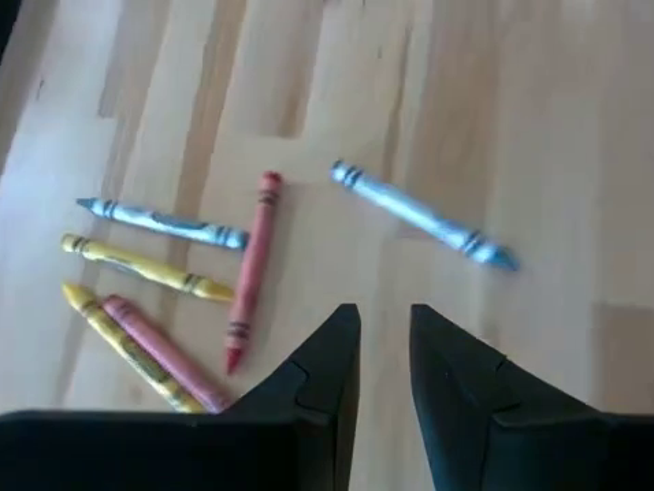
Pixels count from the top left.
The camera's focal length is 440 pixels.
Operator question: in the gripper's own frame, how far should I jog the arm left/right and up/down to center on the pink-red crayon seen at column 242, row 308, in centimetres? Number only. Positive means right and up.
-5.6, -3.5
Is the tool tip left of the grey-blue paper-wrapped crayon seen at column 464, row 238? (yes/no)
Yes
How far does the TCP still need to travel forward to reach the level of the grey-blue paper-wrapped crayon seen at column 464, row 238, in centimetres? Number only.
8.2
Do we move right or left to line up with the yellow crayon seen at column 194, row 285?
left
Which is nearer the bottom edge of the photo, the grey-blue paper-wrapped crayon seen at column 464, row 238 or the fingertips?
The fingertips
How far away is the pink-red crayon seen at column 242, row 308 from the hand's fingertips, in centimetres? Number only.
10.1
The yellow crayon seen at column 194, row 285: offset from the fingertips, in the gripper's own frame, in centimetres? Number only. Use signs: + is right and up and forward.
-7.9, -2.8, 8.5
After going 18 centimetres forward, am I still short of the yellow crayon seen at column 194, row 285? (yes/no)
No
